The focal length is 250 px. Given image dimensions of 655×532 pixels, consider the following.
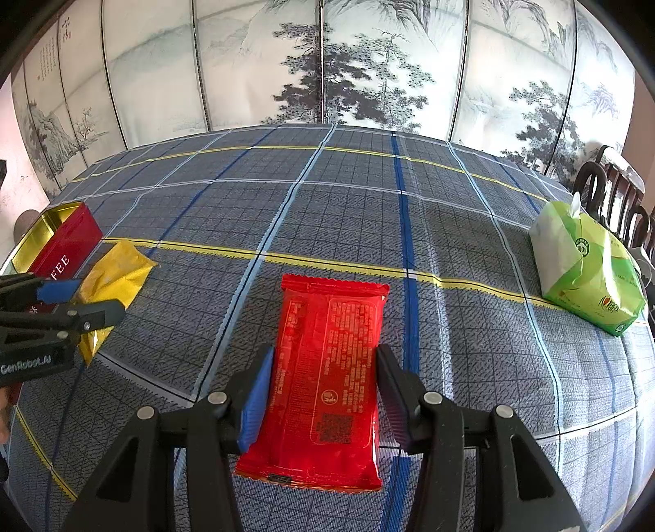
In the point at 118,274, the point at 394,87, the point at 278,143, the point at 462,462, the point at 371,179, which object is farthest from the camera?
the point at 394,87

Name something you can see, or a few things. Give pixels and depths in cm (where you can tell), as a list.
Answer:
- green tissue pack (585,274)
- red snack packet (327,368): 10.6 cm
- plaid tablecloth (347,204): 21.5 cm
- painted folding screen (327,61)

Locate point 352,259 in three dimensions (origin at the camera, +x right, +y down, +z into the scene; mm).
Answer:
(20, -16, 172)

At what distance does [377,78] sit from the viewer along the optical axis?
0.619 meters

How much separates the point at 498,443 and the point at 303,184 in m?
0.252

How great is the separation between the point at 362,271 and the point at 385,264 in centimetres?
1.8

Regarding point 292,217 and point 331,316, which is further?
point 292,217

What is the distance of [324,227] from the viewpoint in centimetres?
19.5

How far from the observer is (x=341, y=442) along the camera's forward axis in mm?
85

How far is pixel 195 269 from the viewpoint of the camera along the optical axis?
0.548 feet

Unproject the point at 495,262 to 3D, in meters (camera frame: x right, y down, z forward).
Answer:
(0.142, -0.017, 0.171)

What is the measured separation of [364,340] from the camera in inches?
4.52

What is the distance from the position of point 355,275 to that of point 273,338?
0.066 m

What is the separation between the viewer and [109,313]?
0.407 ft

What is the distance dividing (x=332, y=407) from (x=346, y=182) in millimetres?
216

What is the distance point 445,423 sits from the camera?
60 mm

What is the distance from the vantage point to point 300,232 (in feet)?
0.624

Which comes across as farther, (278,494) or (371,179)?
(371,179)
